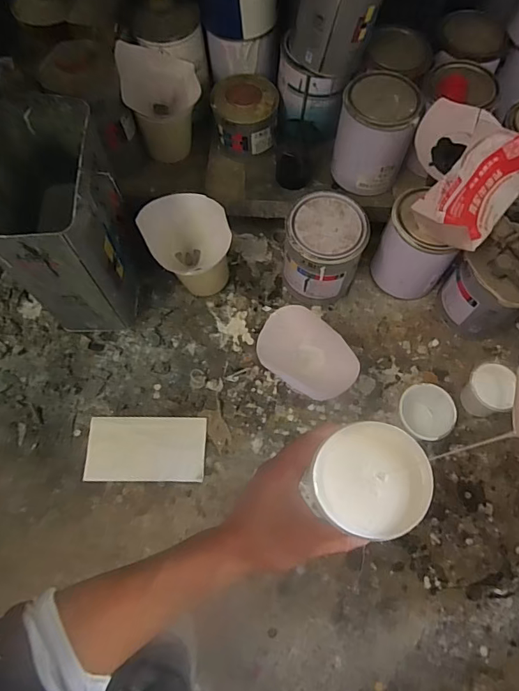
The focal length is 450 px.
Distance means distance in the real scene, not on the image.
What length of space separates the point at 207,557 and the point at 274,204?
477 mm

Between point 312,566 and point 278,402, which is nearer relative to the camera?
point 312,566

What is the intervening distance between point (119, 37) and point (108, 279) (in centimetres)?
34.9

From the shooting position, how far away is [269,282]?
0.694m

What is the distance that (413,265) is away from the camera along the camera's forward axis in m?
0.619

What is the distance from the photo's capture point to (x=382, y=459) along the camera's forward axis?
14.37 inches

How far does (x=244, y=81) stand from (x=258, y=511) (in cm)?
58.9

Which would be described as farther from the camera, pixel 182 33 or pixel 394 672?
pixel 182 33

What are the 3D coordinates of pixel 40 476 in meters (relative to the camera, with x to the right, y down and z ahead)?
(-0.276, 0.165, 0.602)

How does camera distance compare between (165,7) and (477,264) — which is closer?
(477,264)

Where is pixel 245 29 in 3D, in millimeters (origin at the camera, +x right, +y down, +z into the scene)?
(-18, -433, 604)

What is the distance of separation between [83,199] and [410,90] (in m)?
0.445

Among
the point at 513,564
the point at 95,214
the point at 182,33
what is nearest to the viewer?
the point at 95,214

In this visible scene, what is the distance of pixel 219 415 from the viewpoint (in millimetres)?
627

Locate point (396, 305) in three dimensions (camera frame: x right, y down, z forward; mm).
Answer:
(209, -61, 677)

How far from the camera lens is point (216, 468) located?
1.988ft

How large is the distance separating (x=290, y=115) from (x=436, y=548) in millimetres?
635

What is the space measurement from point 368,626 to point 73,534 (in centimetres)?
37.3

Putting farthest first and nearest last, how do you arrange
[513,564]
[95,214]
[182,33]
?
[182,33]
[513,564]
[95,214]

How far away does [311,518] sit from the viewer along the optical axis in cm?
37.0

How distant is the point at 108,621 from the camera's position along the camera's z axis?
0.341 m

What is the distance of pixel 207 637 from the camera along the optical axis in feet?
1.777

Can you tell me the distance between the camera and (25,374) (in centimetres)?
64.8
